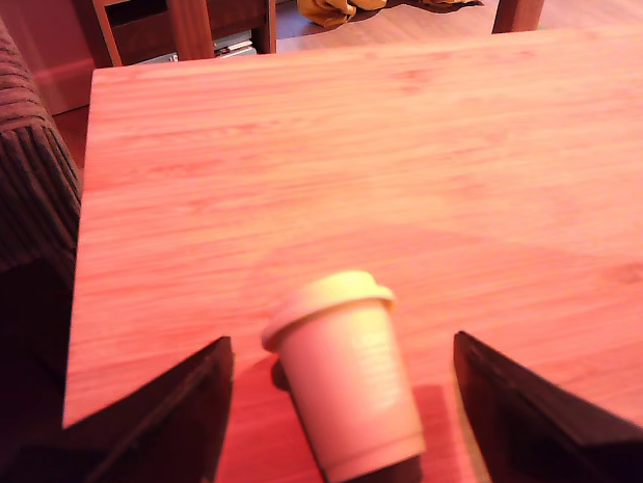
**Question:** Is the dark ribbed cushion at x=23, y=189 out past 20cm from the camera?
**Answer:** yes

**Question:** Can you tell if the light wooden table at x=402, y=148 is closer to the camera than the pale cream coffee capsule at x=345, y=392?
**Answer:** no

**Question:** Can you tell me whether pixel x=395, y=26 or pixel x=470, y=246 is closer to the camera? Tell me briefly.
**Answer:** The nearer one is pixel x=470, y=246.

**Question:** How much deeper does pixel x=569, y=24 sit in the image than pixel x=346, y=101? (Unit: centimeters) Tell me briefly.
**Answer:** Pixel x=569, y=24 is farther by 149.5cm.

